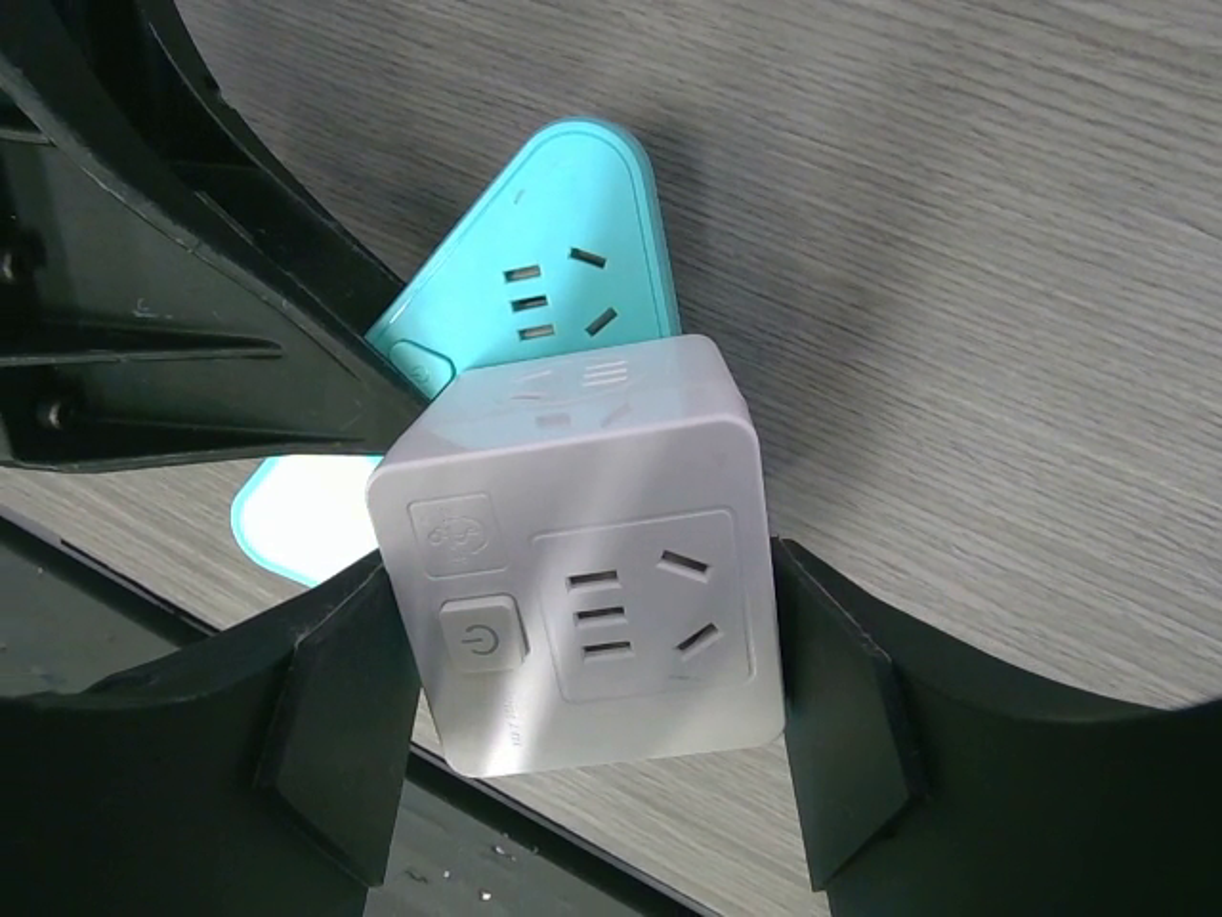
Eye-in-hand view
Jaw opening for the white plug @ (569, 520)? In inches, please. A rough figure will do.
about 2 in

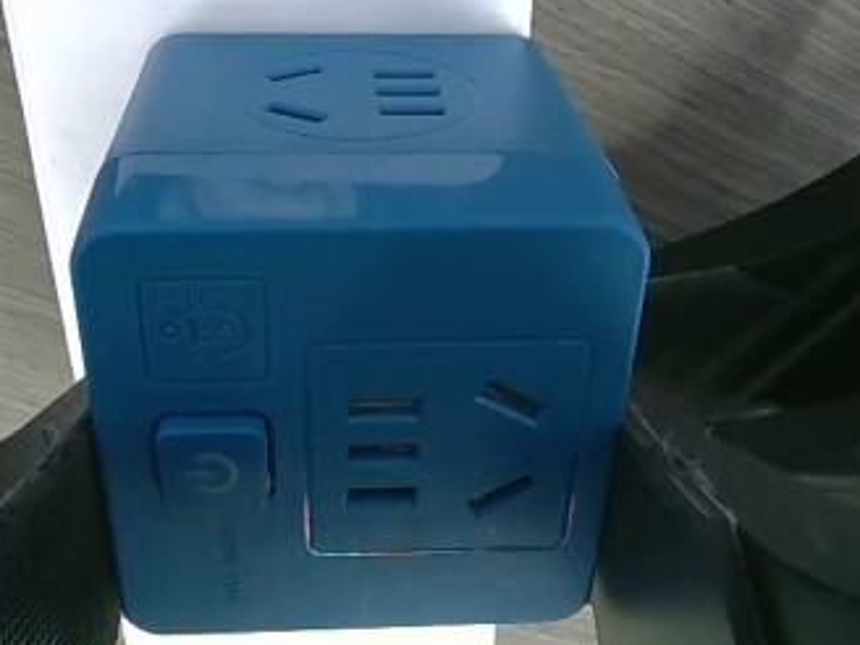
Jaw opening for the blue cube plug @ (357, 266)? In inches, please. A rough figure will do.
about 2 in

